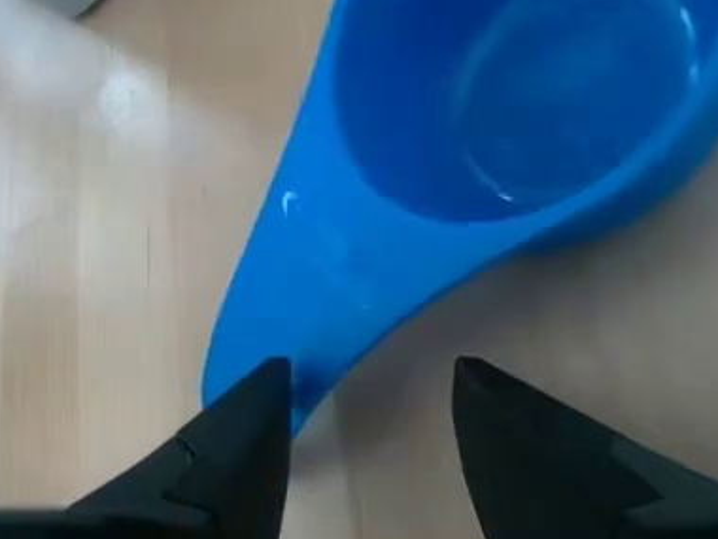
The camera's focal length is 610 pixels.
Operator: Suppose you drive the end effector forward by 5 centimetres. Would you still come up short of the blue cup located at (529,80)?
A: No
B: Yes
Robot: A: No
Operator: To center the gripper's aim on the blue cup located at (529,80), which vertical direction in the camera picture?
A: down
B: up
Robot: B: up
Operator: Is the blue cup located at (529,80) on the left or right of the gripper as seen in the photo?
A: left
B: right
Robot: B: right
